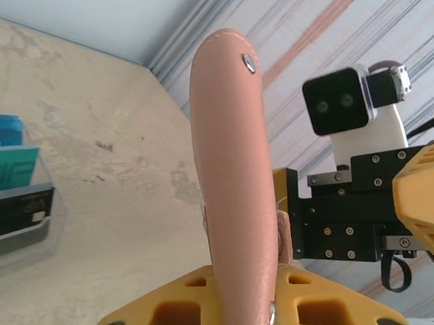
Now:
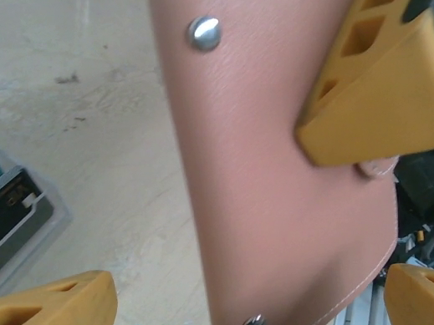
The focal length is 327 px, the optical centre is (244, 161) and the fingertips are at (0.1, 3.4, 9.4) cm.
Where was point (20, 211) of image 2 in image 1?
[26, 221]
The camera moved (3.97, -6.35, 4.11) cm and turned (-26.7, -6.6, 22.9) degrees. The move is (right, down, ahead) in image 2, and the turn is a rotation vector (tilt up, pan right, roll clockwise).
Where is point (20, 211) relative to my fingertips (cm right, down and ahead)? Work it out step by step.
In image 1: (26, 221)
Lens distortion: small
Corrected for the turn = (26, 221) rotated by (26.7, 6.6, -22.9) degrees = (89, 138)
Disparity in y = 138 - 211 = -73 px
Pixels from centre = 138 - 161 = -23 px
Depth = (focal length * move down - pixels from centre * move ahead) / disparity = (327 * (-6.35) - (-23) * 4.11) / (-73) = (-2076.45 - (-94.53)) / (-73) = -1981.92 / (-73) = 27.1 cm
Right of the camera: about -18.8 cm
Down from the camera: about 4.2 cm
From the fingertips = (right, down, depth) - fingertips = (-18.8, 4.2, 27.1) - (0.1, 3.4, 9.4) = (-18.9, 0.8, 17.7) cm
Between the fingers? no
